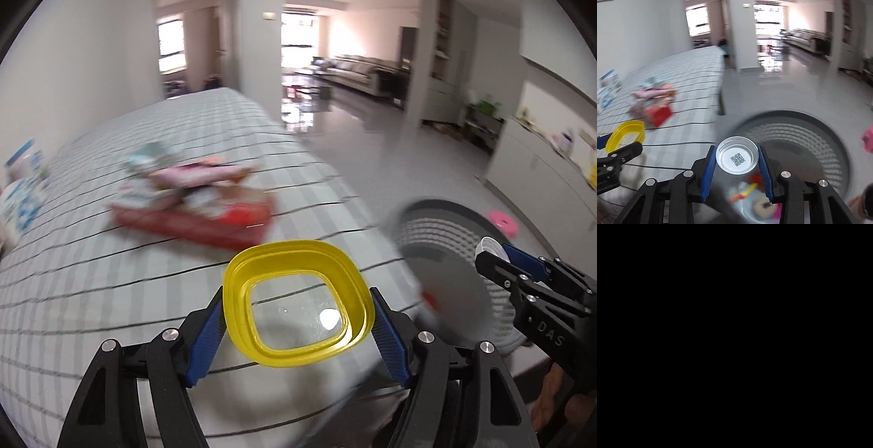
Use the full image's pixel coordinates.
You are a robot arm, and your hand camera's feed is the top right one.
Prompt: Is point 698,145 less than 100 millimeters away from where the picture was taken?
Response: No

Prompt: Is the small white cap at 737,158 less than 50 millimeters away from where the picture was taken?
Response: No

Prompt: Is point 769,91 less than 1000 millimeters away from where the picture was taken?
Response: No

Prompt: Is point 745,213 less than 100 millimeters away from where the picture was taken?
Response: No

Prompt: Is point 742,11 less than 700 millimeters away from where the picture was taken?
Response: No

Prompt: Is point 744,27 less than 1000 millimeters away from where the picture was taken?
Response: No

